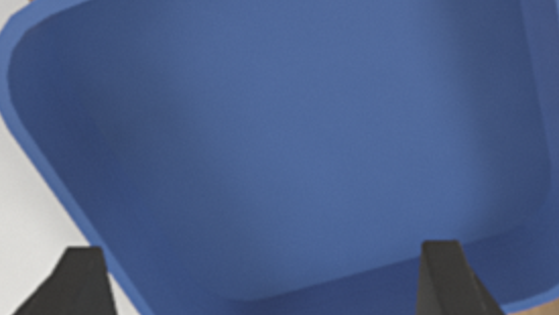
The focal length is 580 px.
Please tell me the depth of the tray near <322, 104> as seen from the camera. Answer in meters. 0.203 m.
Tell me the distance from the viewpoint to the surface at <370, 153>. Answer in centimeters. 21.2 cm.
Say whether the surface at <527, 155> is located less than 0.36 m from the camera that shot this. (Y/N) Y.
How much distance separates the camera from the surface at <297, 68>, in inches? 7.7 in.
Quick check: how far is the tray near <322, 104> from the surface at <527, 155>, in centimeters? 7.8 cm.
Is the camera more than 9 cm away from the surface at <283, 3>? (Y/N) Y.
